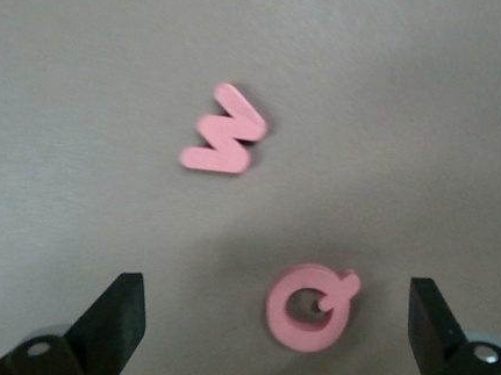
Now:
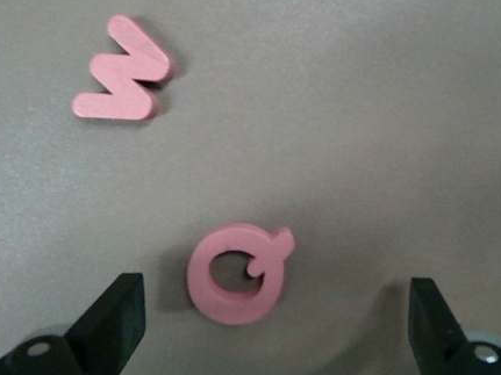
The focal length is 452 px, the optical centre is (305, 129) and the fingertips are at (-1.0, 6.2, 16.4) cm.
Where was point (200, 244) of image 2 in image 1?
[279, 281]
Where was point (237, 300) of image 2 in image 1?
[309, 330]
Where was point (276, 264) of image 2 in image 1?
[343, 301]
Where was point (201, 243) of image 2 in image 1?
[280, 279]
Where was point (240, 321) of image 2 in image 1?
[311, 348]
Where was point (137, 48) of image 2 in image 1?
[239, 112]
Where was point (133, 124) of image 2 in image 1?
[231, 176]
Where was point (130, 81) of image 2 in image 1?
[231, 140]
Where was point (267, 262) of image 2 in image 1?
[336, 300]
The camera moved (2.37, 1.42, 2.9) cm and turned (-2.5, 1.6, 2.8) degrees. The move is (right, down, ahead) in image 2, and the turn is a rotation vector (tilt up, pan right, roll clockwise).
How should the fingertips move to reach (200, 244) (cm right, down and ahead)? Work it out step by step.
In image 1: (279, 281)
Lens distortion: small
With the camera's turn undone = (279, 281) rotated by (2.5, -1.6, -2.8) degrees = (274, 261)
Shift in x = 274 - 200 = 74 px
Pixels from centre = 274 - 305 = -31 px
Depth = (focal length * move right - pixels from centre * move ahead) / shift = (452 * 2.37 - (-31) * 2.9) / 74 = (1071.24 - (-89.9)) / 74 = 1161.14 / 74 = 15.7 cm
Right of the camera = (x - centre x) * depth / focal length = (200 - 305) * 15.7 / 452 = -3.6 cm
Down from the camera = (y - centre y) * depth / focal length = (244 - 129) * 15.7 / 452 = 4.0 cm
From the fingertips = (right, down, depth) - fingertips = (-3.6, 4.0, 15.7) - (-1.0, 6.2, 16.4) = (-2.6, -2.2, -0.7) cm
Between the fingers? no
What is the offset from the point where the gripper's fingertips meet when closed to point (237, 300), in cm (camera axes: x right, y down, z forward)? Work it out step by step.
In image 1: (309, 330)
Lens distortion: small
With the camera's turn undone = (309, 330) rotated by (2.5, -1.6, -2.8) degrees = (306, 307)
Shift in x = 306 - 237 = 69 px
Pixels from centre = 306 - 305 = 1 px
Depth = (focal length * move right - pixels from centre * move ahead) / shift = (452 * 2.37 - 1 * 2.9) / 69 = (1071.24 - 2.9) / 69 = 1068.34 / 69 = 15.5 cm
Right of the camera = (x - centre x) * depth / focal length = (237 - 305) * 15.5 / 452 = -2.3 cm
Down from the camera = (y - centre y) * depth / focal length = (300 - 129) * 15.5 / 452 = 5.9 cm
From the fingertips = (right, down, depth) - fingertips = (-2.3, 5.9, 15.5) - (-1.0, 6.2, 16.4) = (-1.3, -0.3, -0.9) cm
Between the fingers? yes
